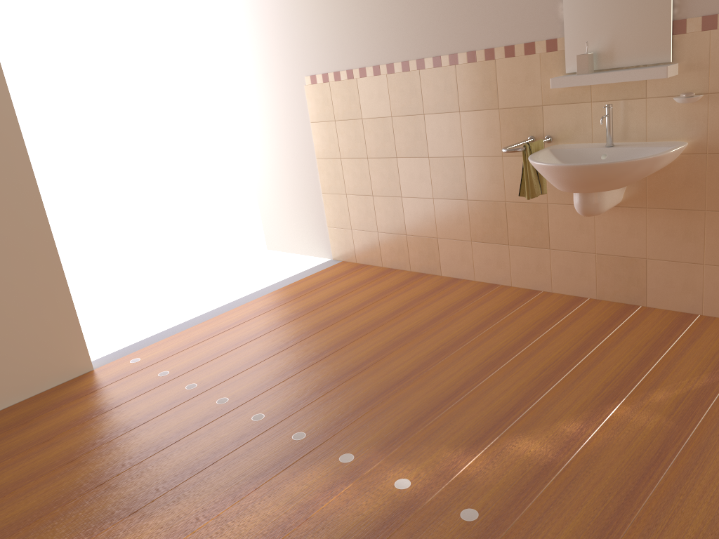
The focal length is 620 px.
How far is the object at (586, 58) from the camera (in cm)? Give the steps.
Edge pixels: (585, 42), (585, 74)
Actual size ≈ 15.3 cm
Size in the image = 74 - 42 = 32 px
Distance from the camera = focal length · actual size / size in the image = 620 · 15.3 / 32 = 296.4 cm
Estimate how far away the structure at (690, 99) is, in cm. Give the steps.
Edge pixels: (673, 98), (703, 96)
Actual size ≈ 13.4 cm
Size in the image = √((703 - 673)² + (98 - 96)²) = 30 px
Distance from the camera = focal length · actual size / size in the image = 620 · 13.4 / 30 = 276.9 cm
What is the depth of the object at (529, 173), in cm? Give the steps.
Edge pixels: (533, 141), (533, 198)
Actual size ≈ 30.0 cm
Size in the image = 198 - 141 = 57 px
Distance from the camera = focal length · actual size / size in the image = 620 · 30.0 / 57 = 326.3 cm
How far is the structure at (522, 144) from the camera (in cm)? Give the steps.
Edge pixels: (501, 151), (550, 136)
Actual size ≈ 26.8 cm
Size in the image = √((550 - 501)² + (151 - 136)²) = 51 px
Distance from the camera = focal length · actual size / size in the image = 620 · 26.8 / 51 = 325.8 cm
